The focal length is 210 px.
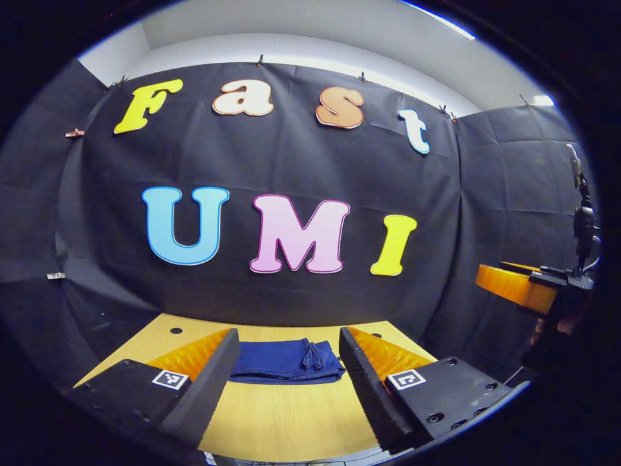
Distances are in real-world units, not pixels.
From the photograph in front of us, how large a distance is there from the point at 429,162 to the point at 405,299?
77.3cm

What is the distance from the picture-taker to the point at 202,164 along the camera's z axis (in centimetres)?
65.6

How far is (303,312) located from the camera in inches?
31.93

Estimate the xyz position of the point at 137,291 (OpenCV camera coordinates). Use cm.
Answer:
(-75.8, 29.6, 64.2)

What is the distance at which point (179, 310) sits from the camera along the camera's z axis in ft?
2.34

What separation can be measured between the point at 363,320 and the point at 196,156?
109.1 cm

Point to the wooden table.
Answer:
(279,421)

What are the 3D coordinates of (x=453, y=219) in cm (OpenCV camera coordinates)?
(75.3, -8.5, 89.9)

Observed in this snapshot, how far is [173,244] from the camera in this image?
64.7 centimetres

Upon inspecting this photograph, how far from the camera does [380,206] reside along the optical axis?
81.8cm

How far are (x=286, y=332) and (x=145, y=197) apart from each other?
2.864 ft

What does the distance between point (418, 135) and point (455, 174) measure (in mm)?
312

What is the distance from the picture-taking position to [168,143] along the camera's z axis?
0.61m

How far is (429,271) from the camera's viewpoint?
91.7 cm

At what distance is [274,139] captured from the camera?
70.1 centimetres

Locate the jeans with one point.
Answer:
(286, 361)
